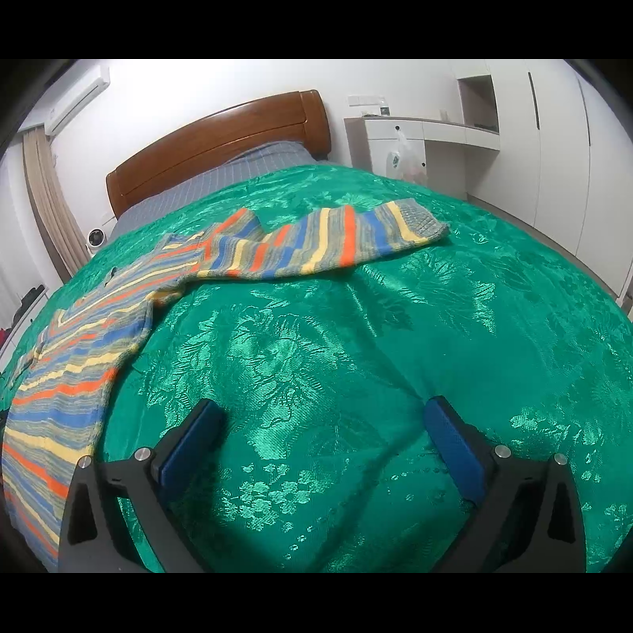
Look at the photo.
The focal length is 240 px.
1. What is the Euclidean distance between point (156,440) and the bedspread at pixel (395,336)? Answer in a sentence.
My estimate is 13.1 centimeters.
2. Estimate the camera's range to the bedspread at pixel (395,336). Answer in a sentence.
That's 11.6 centimeters.
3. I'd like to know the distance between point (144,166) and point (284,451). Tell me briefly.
About 213.1 centimeters.
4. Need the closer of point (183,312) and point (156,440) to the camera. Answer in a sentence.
That would be point (156,440).
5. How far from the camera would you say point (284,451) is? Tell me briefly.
About 8.5 centimeters from the camera.
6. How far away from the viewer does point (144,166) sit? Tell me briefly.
Around 115.9 centimeters.
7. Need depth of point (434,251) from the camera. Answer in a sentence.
It's 15.3 centimeters away.
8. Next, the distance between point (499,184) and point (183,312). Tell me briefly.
Estimated: 227.8 centimeters.
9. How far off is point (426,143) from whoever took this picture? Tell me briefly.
Looks like 140.1 centimeters.
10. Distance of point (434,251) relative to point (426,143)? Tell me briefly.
Roughly 207.4 centimeters in a straight line.
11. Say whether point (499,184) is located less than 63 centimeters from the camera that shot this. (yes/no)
No.
